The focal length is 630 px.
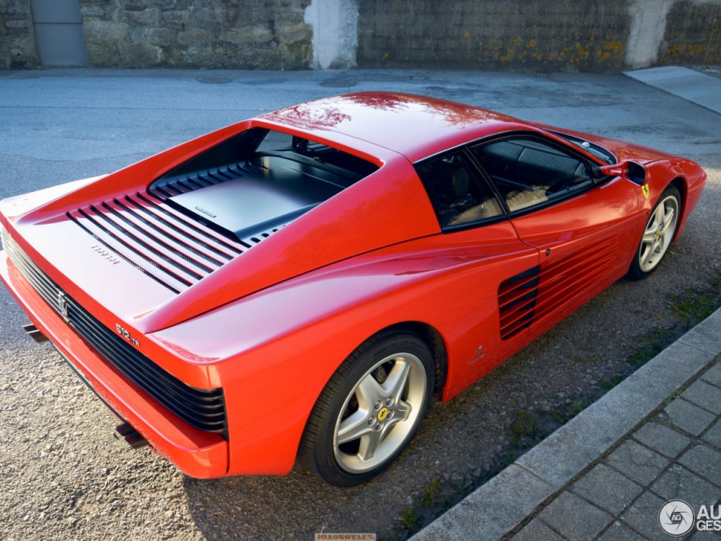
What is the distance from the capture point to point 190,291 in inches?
86.8

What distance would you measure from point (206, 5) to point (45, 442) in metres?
10.1

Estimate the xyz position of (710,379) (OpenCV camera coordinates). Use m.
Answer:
(1.74, 0.54, 3.20)

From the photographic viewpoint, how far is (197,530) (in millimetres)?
2384

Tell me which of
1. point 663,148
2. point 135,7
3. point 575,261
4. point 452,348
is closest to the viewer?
point 452,348

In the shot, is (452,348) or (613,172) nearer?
(452,348)

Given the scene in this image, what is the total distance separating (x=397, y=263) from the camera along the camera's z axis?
2.53 m

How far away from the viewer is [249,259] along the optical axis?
2.32 meters

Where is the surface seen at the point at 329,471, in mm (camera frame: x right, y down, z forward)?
(-119, 770, 2428)

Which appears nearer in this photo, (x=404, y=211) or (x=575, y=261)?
(x=404, y=211)

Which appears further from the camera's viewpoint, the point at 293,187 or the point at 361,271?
the point at 293,187

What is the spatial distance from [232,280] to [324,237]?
1.34 feet

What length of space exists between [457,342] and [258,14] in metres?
10.2

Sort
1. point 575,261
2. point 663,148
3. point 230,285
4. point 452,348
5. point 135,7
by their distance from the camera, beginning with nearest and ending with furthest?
point 230,285
point 452,348
point 575,261
point 663,148
point 135,7

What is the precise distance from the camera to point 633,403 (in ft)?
9.91

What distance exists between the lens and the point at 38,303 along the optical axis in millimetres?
2710

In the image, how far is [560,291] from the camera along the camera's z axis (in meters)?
3.26

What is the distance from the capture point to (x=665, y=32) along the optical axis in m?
12.3

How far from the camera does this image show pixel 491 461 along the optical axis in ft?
9.05

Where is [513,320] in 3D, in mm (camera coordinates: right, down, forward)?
(719, 237, 3000)

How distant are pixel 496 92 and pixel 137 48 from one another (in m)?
6.37

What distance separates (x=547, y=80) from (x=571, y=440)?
32.3ft

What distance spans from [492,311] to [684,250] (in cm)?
264
